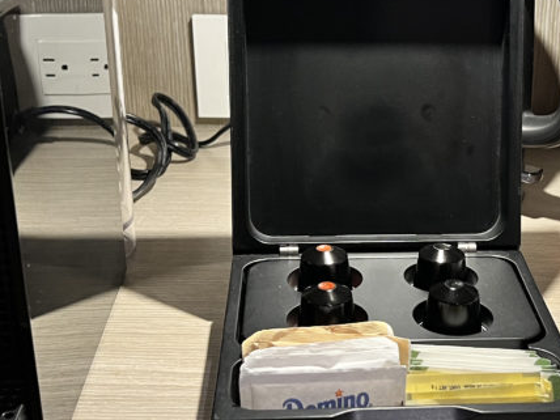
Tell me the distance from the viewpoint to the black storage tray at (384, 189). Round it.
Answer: 71 centimetres
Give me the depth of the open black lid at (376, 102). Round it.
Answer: 71 centimetres
